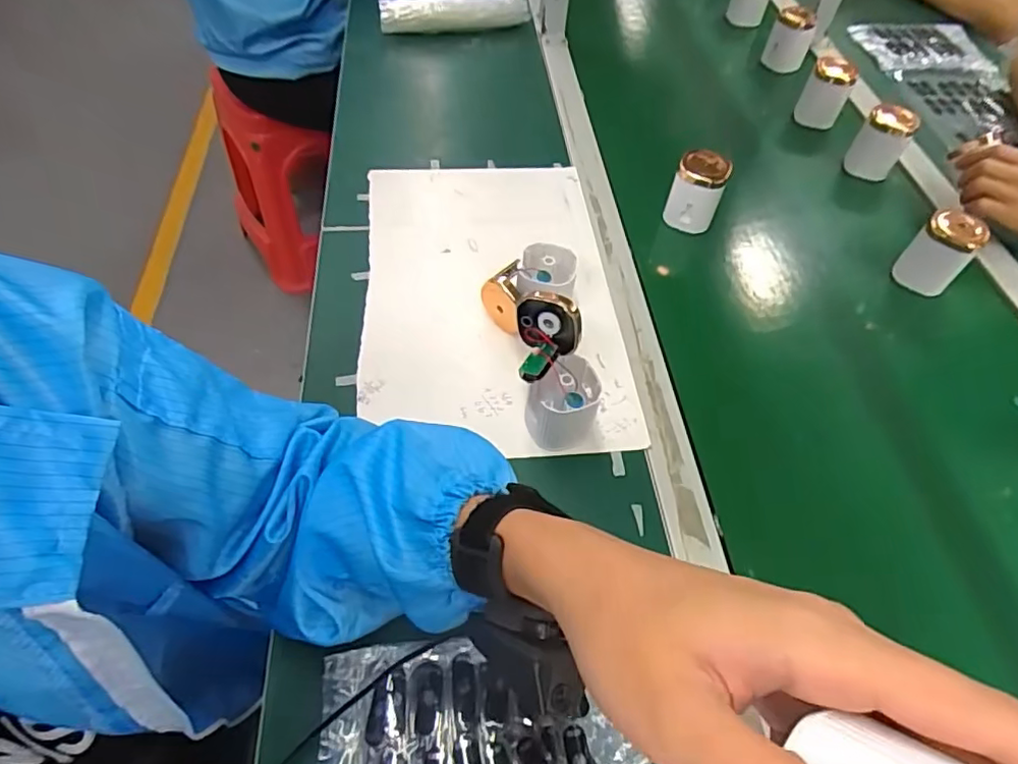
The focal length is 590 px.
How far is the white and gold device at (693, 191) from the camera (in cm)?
68.1
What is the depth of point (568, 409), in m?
0.46
